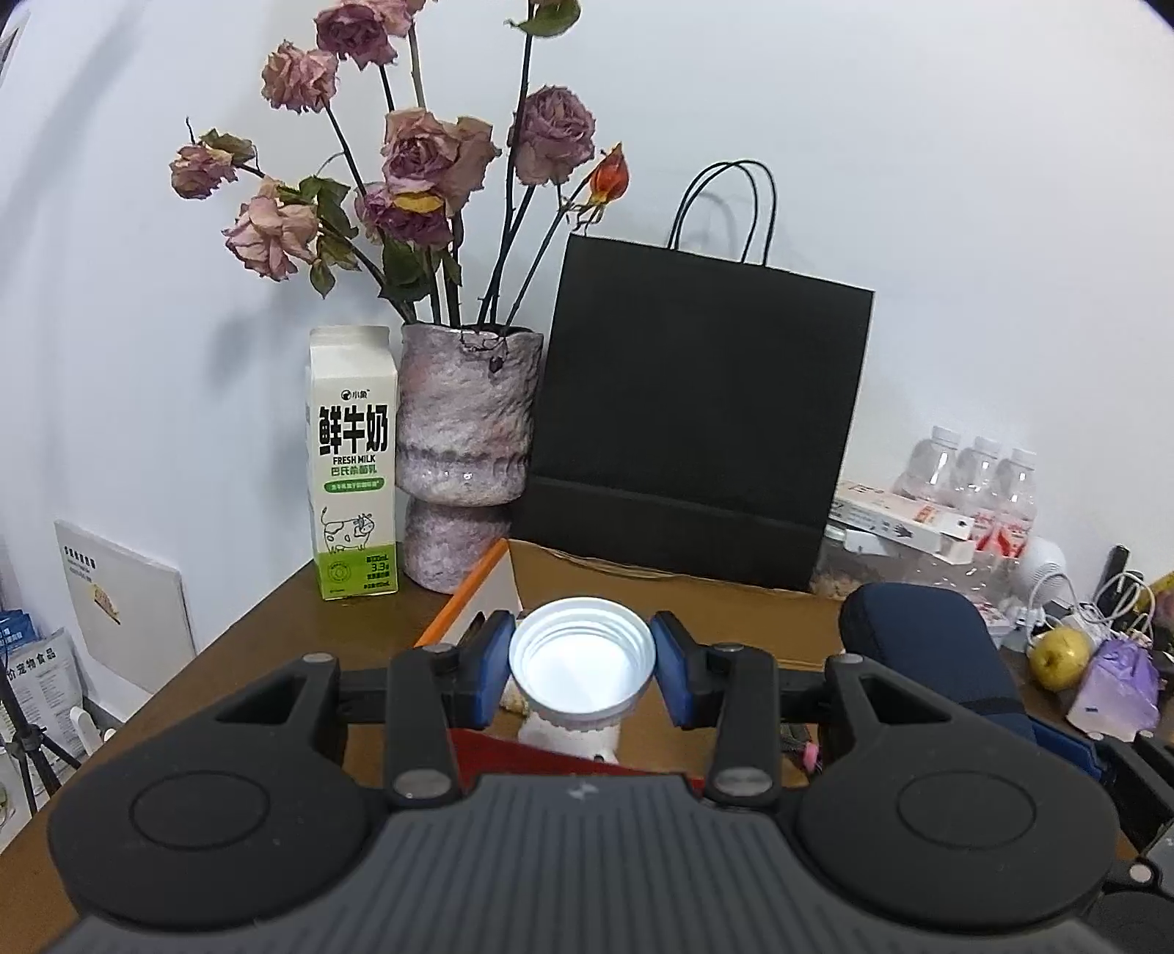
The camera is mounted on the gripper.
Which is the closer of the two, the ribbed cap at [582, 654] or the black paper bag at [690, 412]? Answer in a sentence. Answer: Weighing the ribbed cap at [582, 654] against the black paper bag at [690, 412] for camera distance, the nearer is the ribbed cap.
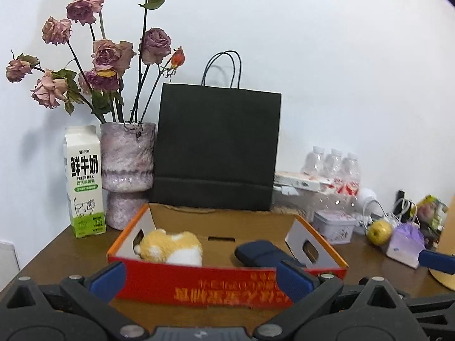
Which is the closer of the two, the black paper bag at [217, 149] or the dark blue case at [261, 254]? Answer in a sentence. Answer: Weighing the black paper bag at [217, 149] against the dark blue case at [261, 254] for camera distance, the nearer is the dark blue case.
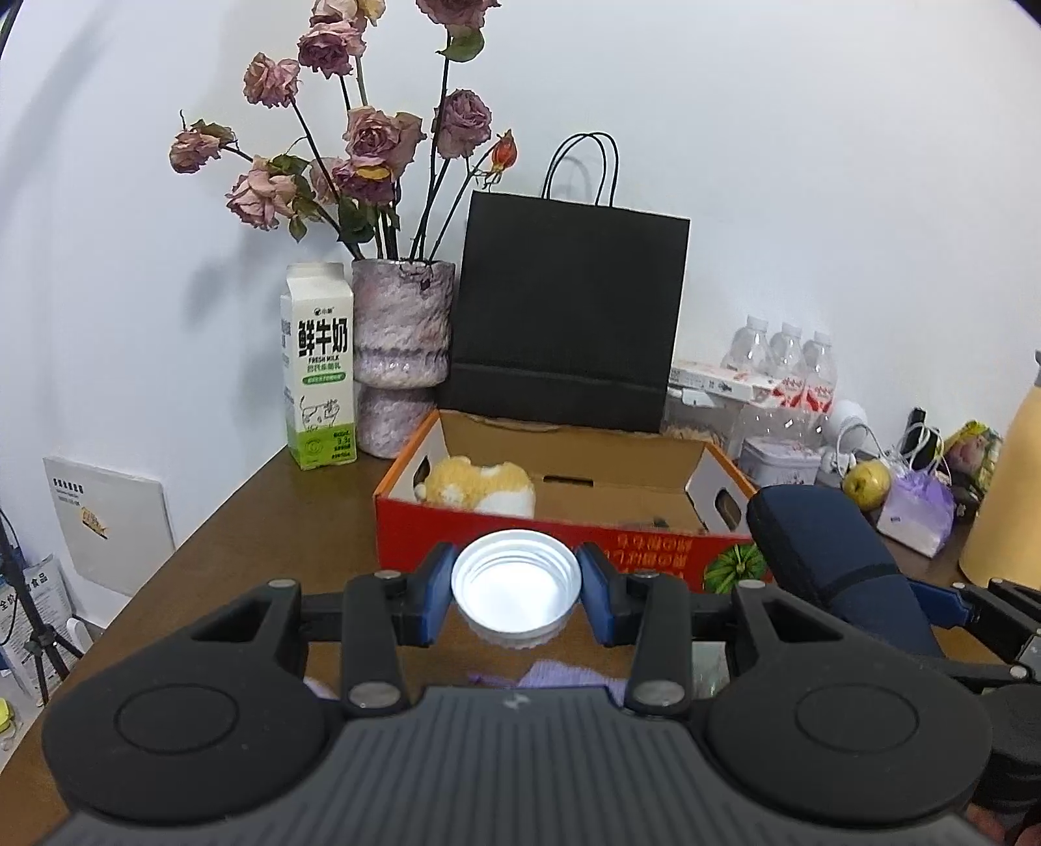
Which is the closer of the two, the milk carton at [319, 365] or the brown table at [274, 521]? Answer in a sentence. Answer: Weighing the milk carton at [319, 365] against the brown table at [274, 521] for camera distance, the nearer is the brown table.
